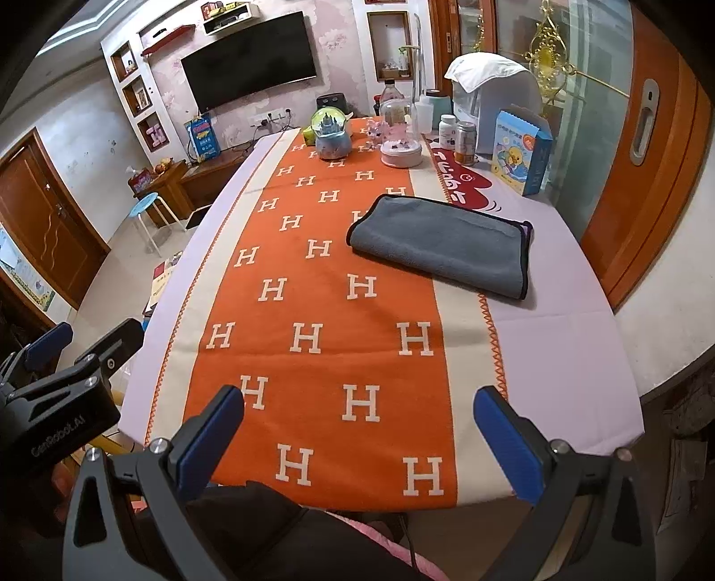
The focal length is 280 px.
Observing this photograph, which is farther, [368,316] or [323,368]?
[368,316]

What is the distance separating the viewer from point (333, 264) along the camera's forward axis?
45.1 cm

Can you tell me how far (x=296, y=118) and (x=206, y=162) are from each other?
0.95 metres

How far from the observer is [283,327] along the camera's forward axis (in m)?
0.40

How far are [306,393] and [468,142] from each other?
657mm

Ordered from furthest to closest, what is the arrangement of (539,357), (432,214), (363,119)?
(363,119) → (432,214) → (539,357)

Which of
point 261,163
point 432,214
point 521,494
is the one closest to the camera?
point 521,494

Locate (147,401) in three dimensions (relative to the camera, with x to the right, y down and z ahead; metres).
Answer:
(-0.365, 0.163, 0.346)

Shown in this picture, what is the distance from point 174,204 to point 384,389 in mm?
2654

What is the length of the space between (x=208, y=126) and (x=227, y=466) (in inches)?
107.33

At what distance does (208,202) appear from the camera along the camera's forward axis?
2187mm

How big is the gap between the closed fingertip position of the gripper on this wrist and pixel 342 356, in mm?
230

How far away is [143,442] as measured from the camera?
30.4 centimetres

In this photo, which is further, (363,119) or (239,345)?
(363,119)

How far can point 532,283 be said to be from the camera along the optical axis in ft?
1.25

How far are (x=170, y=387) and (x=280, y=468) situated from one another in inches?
9.31

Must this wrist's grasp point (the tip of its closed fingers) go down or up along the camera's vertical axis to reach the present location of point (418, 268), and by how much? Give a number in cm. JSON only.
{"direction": "up", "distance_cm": 9.6}

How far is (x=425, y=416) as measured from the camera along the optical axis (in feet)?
0.97

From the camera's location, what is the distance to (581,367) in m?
0.29

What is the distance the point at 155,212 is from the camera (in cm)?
205.2

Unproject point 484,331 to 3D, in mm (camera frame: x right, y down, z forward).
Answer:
(172, 34, 345)

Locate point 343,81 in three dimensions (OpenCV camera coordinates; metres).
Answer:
(-0.121, -1.812, 1.636)

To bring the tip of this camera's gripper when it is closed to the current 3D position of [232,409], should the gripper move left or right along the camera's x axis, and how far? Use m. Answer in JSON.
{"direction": "left", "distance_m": 0.055}

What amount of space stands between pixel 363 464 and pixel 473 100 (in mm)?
827

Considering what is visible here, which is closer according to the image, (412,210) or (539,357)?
(539,357)

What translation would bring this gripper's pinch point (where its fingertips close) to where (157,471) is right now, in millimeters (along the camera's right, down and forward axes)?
(-62, 14, -74)

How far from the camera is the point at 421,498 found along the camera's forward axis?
0.793 ft
